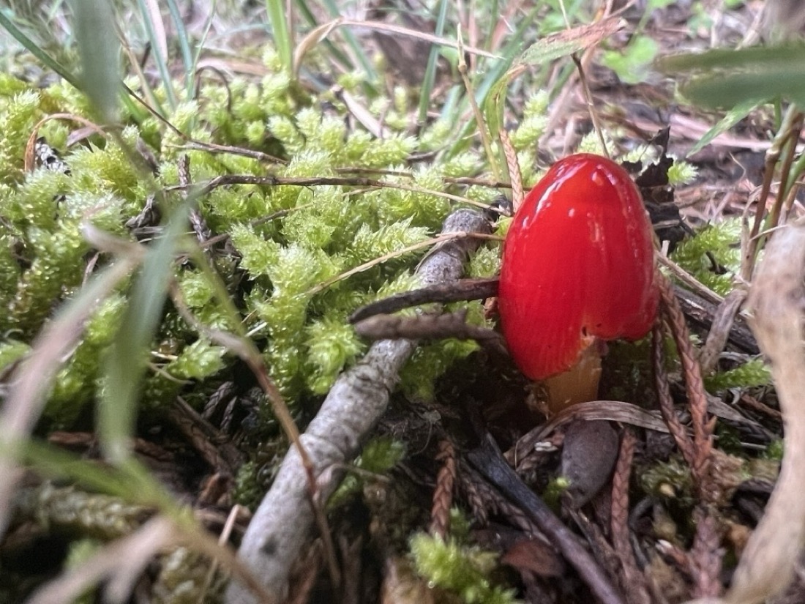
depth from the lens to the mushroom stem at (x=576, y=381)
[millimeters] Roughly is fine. 120
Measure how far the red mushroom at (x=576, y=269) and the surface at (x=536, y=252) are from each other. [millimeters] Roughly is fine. 5
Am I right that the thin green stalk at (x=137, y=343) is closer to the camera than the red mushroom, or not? yes
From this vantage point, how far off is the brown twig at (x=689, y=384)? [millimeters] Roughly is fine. 112
